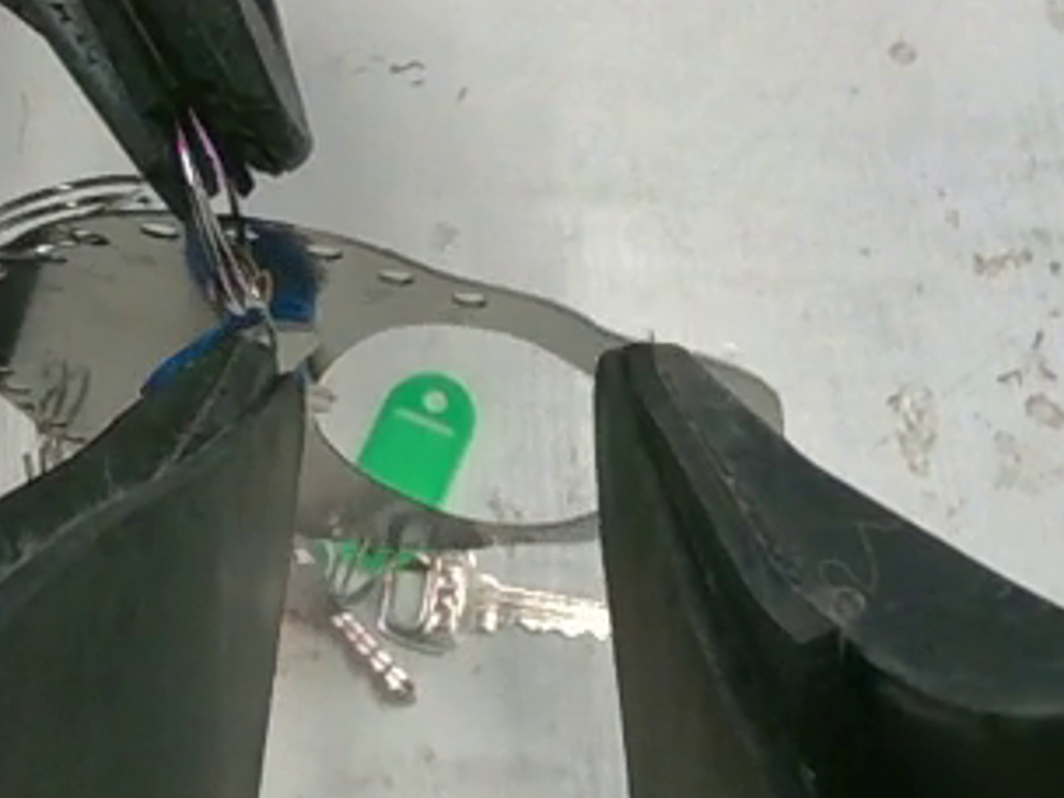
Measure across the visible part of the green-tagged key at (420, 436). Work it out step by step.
Actual size ≈ 2.8 cm
Endpoints: (397, 487), (447, 379)
Apparent size = √((447 − 397)² + (487 − 379)²) = 119 px
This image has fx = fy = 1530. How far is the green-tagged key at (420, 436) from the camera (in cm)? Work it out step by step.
Distance from the camera = focal length × actual size / apparent size = 1530 × 2.8 / 119 = 36.0 cm
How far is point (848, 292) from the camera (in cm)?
37.4
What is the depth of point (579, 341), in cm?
35.8
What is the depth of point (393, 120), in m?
0.390
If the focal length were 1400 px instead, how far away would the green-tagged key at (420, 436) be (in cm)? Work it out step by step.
Distance from the camera = focal length × actual size / apparent size = 1400 × 2.8 / 119 = 32.9 cm
